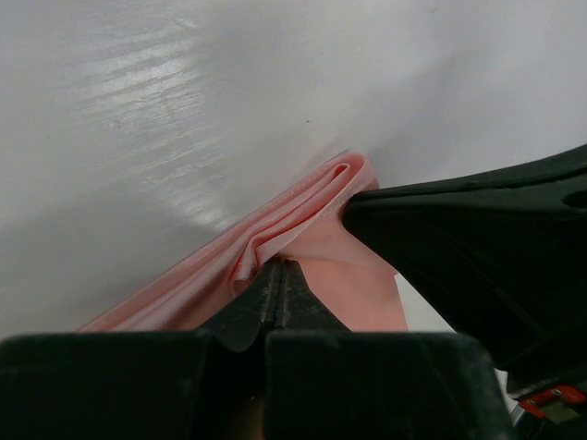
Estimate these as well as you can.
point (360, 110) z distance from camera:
166 mm
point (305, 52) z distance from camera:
141 mm
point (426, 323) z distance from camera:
251 mm
